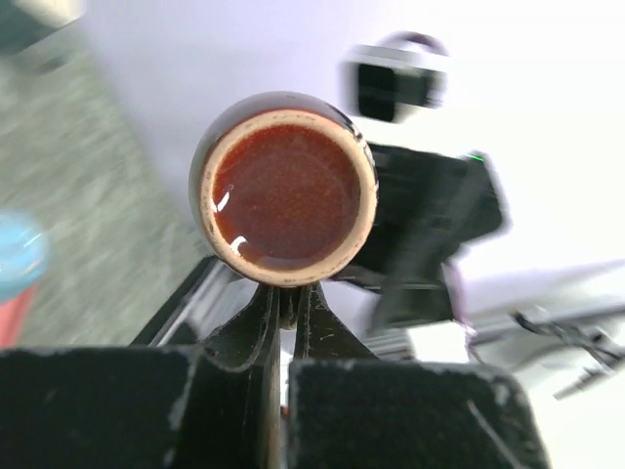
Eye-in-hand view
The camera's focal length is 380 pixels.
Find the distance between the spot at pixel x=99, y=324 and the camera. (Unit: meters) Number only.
0.474

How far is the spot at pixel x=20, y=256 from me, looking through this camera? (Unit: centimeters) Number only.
29.9

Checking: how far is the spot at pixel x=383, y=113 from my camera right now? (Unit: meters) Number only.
0.266

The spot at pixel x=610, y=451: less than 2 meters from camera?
Yep.

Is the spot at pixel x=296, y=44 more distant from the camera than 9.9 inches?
Yep.

